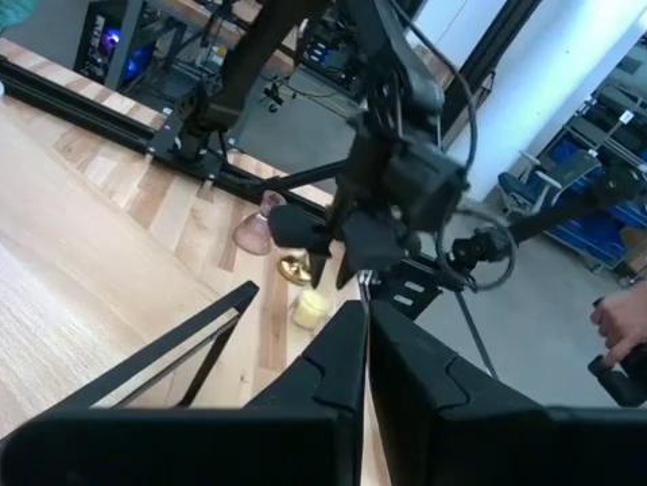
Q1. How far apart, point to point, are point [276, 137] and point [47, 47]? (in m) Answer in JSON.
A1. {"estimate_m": 1.46}

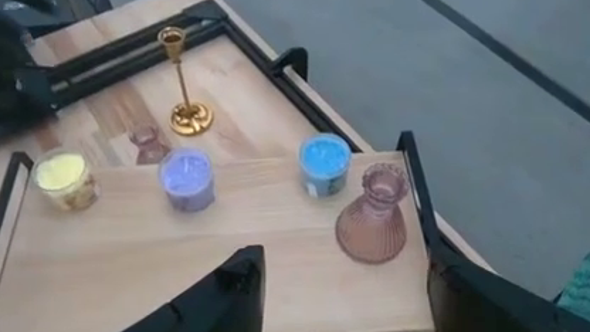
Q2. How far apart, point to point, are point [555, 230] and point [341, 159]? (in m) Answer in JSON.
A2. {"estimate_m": 1.39}

